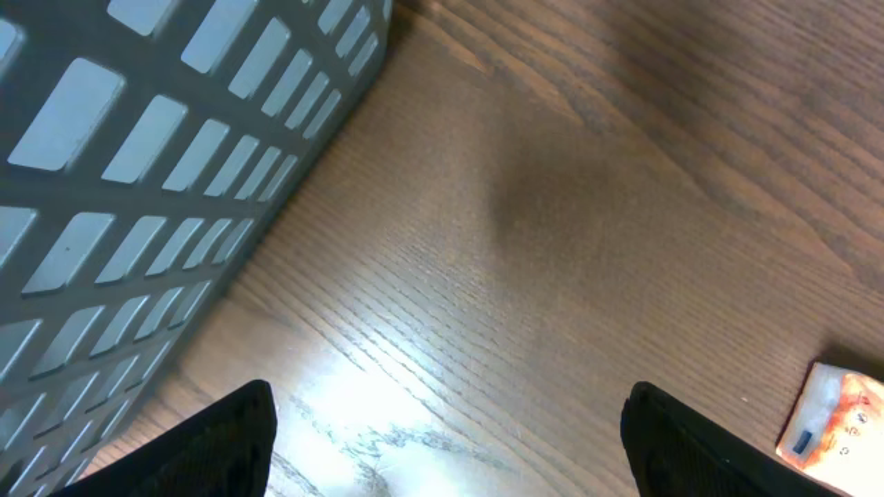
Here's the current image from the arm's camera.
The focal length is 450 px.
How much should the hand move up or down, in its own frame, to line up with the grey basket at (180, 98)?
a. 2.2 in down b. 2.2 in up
b.
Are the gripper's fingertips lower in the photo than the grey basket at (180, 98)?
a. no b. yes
b.
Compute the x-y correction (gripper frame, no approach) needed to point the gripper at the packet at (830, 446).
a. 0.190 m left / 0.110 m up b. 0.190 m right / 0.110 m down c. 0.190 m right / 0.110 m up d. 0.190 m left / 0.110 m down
b.
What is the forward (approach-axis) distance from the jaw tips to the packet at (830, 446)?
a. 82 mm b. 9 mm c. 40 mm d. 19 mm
a.
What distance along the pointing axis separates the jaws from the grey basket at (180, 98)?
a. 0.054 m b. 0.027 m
a.
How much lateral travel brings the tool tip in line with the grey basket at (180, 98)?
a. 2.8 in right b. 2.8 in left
b.
